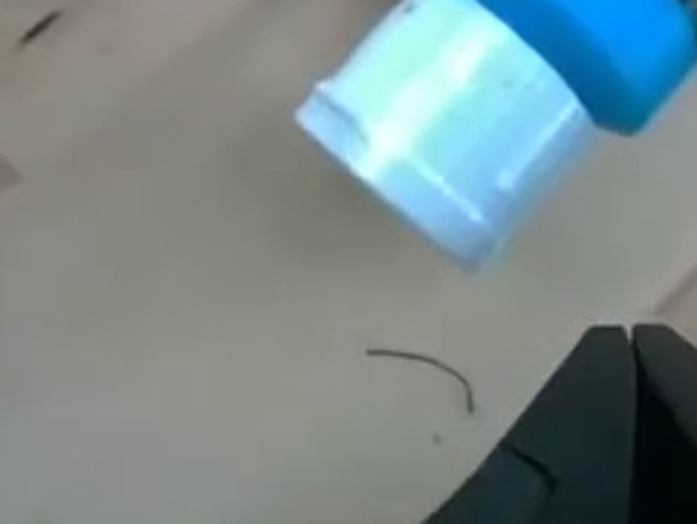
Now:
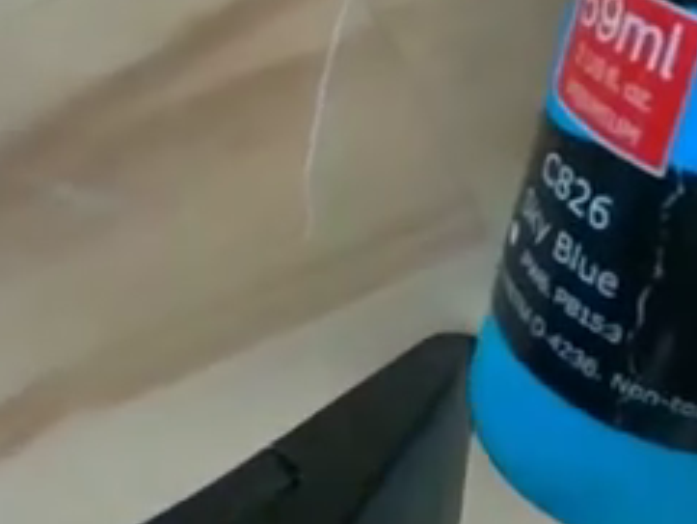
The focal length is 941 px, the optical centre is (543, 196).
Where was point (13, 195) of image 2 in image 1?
out of view
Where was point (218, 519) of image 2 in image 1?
on the gripper
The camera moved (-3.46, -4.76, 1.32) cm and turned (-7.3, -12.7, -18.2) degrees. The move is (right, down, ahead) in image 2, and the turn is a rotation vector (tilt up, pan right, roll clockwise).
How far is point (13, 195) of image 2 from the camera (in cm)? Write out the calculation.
Match in image 1: out of view, so can't triangulate
Estimated depth ≈ 7.9 cm
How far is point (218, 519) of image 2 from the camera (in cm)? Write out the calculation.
Match in image 1: it moves with the camera, so can't triangulate
Estimated depth ≈ 6.2 cm
